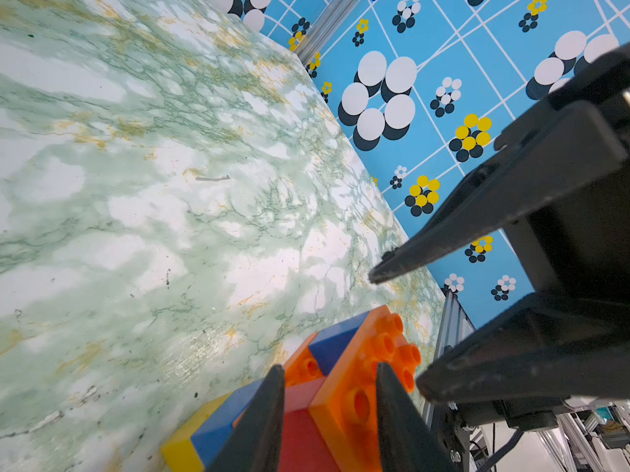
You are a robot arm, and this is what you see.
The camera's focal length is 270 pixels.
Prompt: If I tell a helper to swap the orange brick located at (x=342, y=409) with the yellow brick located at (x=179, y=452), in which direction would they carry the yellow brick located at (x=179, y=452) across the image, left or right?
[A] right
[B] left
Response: [A]

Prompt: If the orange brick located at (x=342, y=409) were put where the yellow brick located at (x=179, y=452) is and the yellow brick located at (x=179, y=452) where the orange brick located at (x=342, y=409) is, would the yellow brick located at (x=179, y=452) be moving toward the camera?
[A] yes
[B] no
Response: [A]

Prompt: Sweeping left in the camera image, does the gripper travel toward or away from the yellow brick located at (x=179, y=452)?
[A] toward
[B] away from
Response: [A]

